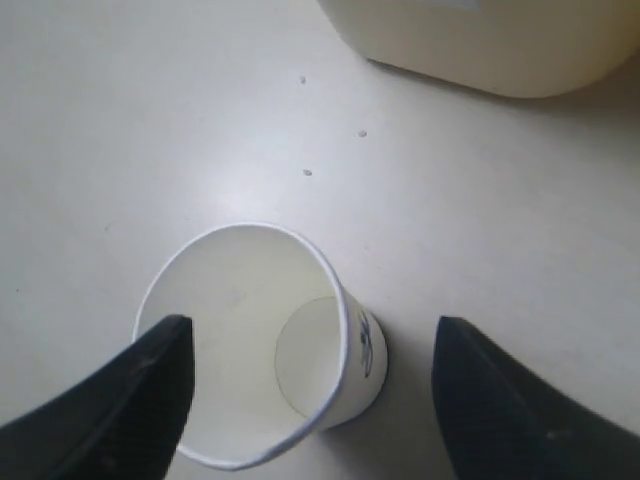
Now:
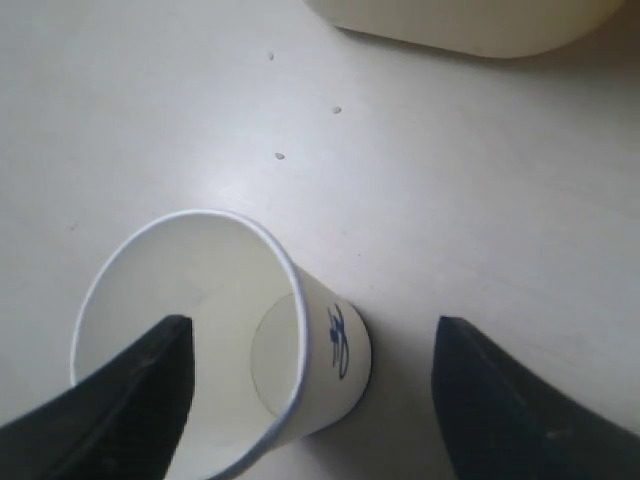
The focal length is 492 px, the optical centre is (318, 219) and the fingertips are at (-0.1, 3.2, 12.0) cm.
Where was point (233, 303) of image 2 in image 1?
[264, 306]
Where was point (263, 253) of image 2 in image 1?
[305, 263]
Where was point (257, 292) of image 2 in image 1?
[287, 297]
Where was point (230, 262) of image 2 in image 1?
[269, 269]
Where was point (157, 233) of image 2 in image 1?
[210, 242]
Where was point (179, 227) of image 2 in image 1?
[231, 237]
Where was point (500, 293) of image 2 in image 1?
[506, 309]
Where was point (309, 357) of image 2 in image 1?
[348, 356]
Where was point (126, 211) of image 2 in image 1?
[160, 217]
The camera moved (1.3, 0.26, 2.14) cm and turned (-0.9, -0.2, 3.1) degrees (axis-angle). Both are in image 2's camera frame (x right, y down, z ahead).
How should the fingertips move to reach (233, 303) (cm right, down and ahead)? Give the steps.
Same point in image 1: (264, 306)
Lens distortion: small
With the camera's turn undone = (264, 306) rotated by (0.9, 0.2, -3.1) degrees = (270, 301)
Disparity in x = 270 − 233 = 37 px
Pixels from centre = 270 − 318 = -48 px
Depth = (focal length × move right − pixels from centre × move ahead) / disparity = (492 × 1.3 − (-48) × 2.14) / 37 = (639.6 − (-102.72)) / 37 = 742.32 / 37 = 20.1 cm
Right of the camera = (x − centre x) × depth / focal length = (233 − 318) × 20.1 / 492 = -3.5 cm
Down from the camera = (y − centre y) × depth / focal length = (303 − 219) × 20.1 / 492 = 3.4 cm
From the fingertips = (right, down, depth) − fingertips = (-3.5, 3.4, 20.1) − (-0.1, 3.2, 12.0) = (-3.4, 0.2, 8.1) cm
If I closed now, would that point be between the fingertips? no
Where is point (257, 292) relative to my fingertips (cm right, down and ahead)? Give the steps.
Same point in image 1: (287, 297)
Lens distortion: small
With the camera's turn undone = (287, 297) rotated by (0.9, 0.2, -3.1) degrees = (293, 291)
Disparity in x = 293 − 257 = 36 px
Pixels from centre = 293 − 318 = -25 px
Depth = (focal length × move right − pixels from centre × move ahead) / disparity = (492 × 1.3 − (-25) × 2.14) / 36 = (639.6 − (-53.5)) / 36 = 693.1 / 36 = 19.3 cm
Right of the camera = (x − centre x) × depth / focal length = (257 − 318) × 19.3 / 492 = -2.4 cm
Down from the camera = (y − centre y) × depth / focal length = (292 − 219) × 19.3 / 492 = 2.9 cm
From the fingertips = (right, down, depth) − fingertips = (-2.4, 2.9, 19.3) − (-0.1, 3.2, 12.0) = (-2.3, -0.3, 7.3) cm
If I closed now, would that point be between the fingertips? no
